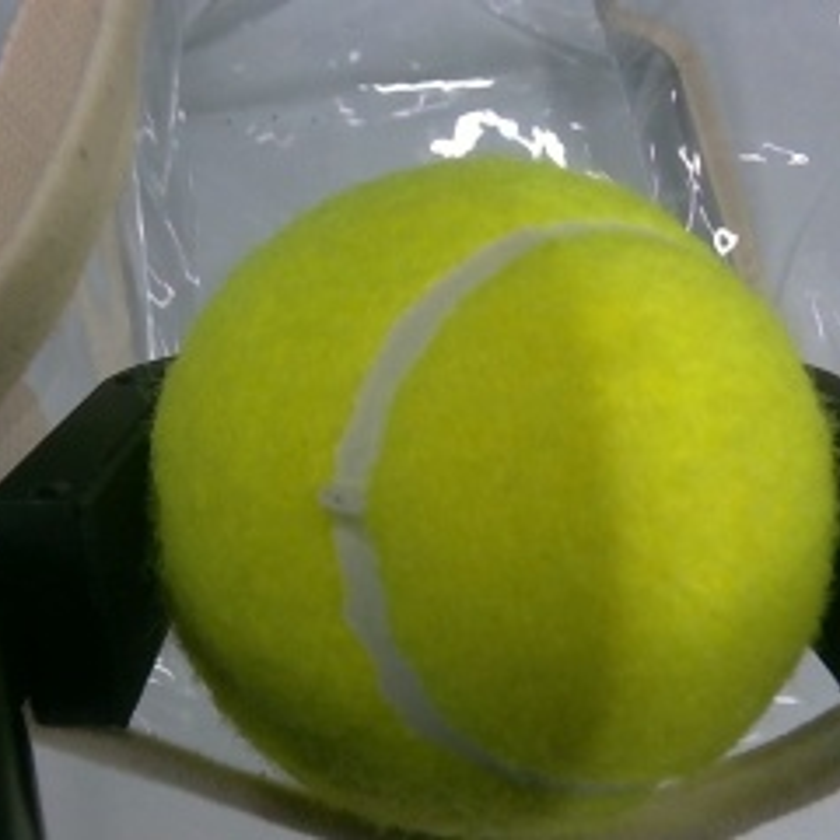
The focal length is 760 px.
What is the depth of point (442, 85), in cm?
30.8
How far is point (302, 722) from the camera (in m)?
0.07
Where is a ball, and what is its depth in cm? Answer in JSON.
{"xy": [495, 477], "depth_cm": 6.0}
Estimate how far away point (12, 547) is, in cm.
7.1
